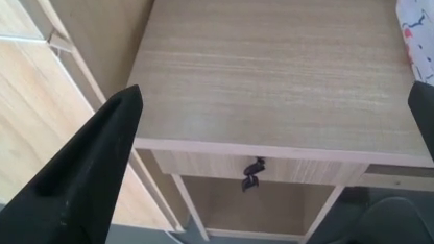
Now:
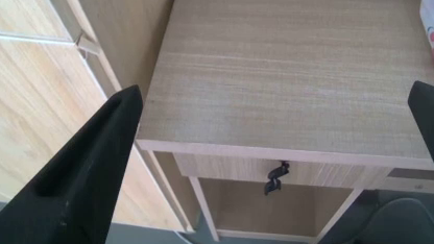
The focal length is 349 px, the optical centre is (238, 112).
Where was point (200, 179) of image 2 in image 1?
[183, 177]
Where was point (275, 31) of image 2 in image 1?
[253, 29]
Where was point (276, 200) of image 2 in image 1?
[265, 199]
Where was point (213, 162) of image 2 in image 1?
[191, 158]
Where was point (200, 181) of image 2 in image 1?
[183, 179]
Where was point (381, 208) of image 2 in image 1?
[371, 206]
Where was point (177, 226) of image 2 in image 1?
[167, 226]
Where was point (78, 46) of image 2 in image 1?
[50, 44]
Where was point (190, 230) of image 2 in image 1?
[180, 230]
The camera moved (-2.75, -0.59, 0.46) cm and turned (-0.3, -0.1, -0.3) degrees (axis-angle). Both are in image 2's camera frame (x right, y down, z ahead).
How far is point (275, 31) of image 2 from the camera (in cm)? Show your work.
Same point in image 1: (253, 29)
Lens distortion: small
Without the rotation = (253, 29) rotated by (0.3, 0.1, 0.3) degrees = (254, 27)
Parallax in x = 254 − 275 = -21 px
Pixels from centre = 254 − 238 = 16 px
Depth = (focal length × move right − pixels from centre × move ahead) ÷ parallax = (349 × (-2.75) − 16 × 0.46) ÷ (-21) = (-959.75 − 7.36) ÷ (-21) = -967.11 ÷ (-21) = 46.1 cm
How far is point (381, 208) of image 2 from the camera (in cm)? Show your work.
Same point in image 1: (371, 206)
Lens distortion: small
Without the rotation = (371, 206) rotated by (0.3, 0.1, 0.3) degrees = (371, 205)
Parallax in x = 371 − 381 = -10 px
Pixels from centre = 371 − 238 = 133 px
Depth = (focal length × move right − pixels from centre × move ahead) ÷ parallax = (349 × (-2.75) − 133 × 0.46) ÷ (-10) = (-959.75 − 61.18) ÷ (-10) = -1020.93 ÷ (-10) = 102.1 cm
